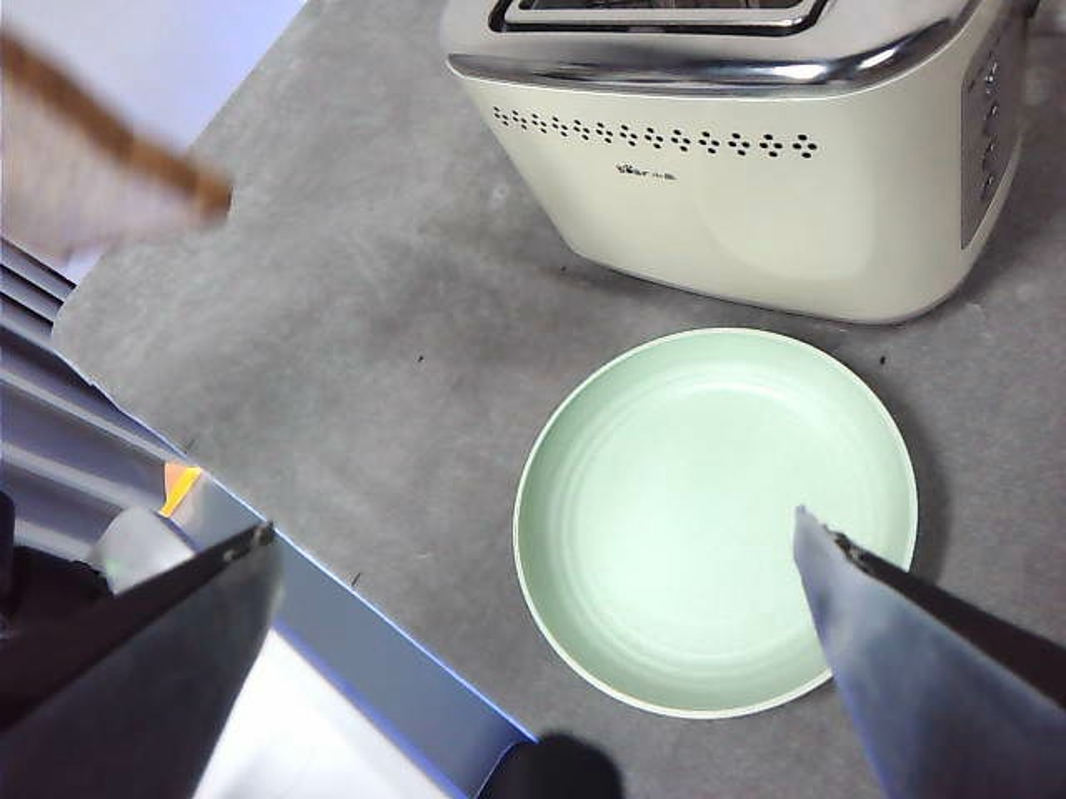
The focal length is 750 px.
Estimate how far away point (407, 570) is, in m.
0.452
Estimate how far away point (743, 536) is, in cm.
37.6
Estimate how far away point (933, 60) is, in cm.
25.8
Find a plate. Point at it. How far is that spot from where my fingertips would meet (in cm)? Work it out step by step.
Where the fingertips would meet: at (545, 542), depth ≈ 13.4 cm
Plate: at (717, 518), depth ≈ 38.6 cm
Ahead = object depth - fingertip depth = 38.6 - 13.4 = 25.2 cm
Right of the fingertips ≈ 8.8 cm
Down from the fingertips ≈ 3.7 cm
Total distance = sqrt(ahead^2 + right^2 + down^2) = sqrt(25.2^2 + 8.8^2 + 3.7^2) = 26.9 cm
